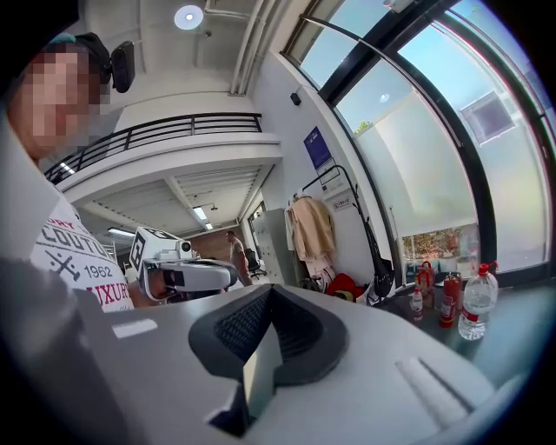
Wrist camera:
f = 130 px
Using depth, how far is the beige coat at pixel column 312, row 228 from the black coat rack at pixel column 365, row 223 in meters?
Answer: 0.64
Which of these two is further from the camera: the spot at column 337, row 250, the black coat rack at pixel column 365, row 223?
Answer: spot at column 337, row 250
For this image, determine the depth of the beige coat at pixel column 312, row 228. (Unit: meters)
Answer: 1.54
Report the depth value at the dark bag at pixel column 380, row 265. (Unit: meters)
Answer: 0.90
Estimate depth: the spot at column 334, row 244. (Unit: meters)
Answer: 1.66
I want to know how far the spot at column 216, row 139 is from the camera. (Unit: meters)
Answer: 1.74
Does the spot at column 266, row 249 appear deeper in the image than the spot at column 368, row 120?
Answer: yes
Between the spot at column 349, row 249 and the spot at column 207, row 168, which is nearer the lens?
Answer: spot at column 349, row 249
